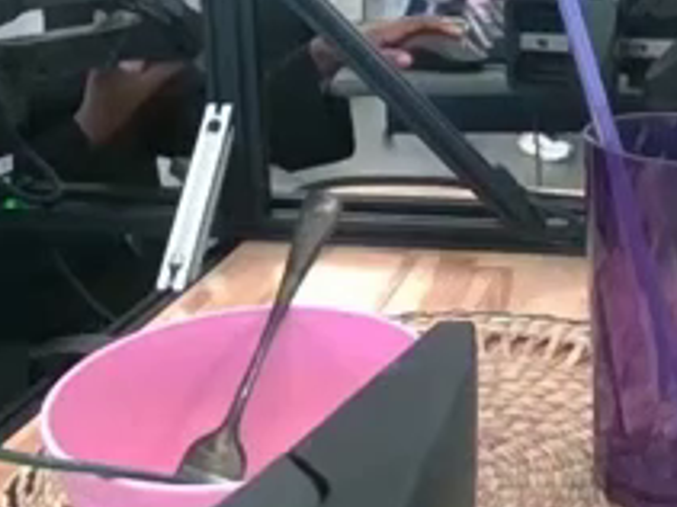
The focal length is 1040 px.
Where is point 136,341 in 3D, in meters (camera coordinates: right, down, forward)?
(-0.083, 0.037, 0.460)

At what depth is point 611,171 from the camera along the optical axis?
0.384 metres

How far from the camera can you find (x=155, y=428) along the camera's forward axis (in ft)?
1.474

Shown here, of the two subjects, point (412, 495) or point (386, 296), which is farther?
point (386, 296)

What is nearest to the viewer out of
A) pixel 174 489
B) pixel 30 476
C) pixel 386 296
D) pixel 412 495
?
pixel 412 495

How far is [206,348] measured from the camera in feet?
1.542

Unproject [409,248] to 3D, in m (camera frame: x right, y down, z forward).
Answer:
(0.056, -0.004, 0.793)

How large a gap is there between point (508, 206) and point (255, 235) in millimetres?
205

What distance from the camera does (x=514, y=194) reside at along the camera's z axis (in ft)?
2.545

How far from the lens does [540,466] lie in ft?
1.557

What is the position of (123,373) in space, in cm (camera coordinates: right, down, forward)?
(-8.7, 4.9, 45.1)

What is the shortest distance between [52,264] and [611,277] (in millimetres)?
635

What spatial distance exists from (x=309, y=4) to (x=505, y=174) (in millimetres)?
196

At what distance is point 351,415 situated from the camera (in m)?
0.081

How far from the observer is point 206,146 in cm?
81.5

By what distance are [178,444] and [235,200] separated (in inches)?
15.99

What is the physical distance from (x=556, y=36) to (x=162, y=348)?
0.936 ft

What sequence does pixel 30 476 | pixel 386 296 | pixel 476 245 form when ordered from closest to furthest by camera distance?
pixel 30 476, pixel 386 296, pixel 476 245

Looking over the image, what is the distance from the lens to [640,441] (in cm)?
41.9

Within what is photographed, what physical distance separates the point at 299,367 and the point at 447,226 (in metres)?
0.351

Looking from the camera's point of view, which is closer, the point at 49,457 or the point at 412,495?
the point at 412,495

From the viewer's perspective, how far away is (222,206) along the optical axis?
83.1cm

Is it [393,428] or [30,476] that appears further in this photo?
[30,476]
